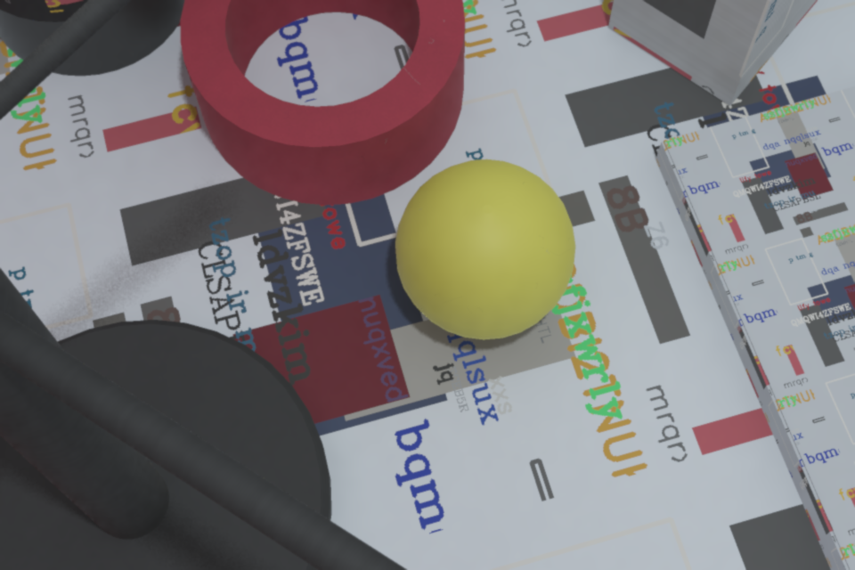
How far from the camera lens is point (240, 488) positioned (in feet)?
0.87

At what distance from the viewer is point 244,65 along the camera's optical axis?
554 mm

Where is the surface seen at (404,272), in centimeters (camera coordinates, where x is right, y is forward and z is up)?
(-0.8, 47.5, 0.4)

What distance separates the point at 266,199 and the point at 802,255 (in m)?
0.21

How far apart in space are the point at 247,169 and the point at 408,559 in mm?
168

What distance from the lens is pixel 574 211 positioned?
0.53 m

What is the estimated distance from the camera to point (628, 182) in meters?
0.54

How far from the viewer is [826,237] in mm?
506

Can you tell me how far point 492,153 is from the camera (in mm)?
541

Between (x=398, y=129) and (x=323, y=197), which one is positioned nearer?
(x=398, y=129)

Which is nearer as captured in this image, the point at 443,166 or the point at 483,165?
the point at 483,165

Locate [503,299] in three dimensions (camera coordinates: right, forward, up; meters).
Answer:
(0.027, 0.460, -0.005)

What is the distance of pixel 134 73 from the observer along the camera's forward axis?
559 millimetres

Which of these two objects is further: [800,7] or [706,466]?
[800,7]

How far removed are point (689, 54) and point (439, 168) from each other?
113 millimetres

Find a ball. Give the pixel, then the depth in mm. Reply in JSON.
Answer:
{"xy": [485, 248], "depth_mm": 454}

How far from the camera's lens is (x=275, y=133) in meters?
0.49

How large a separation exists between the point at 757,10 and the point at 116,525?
296mm
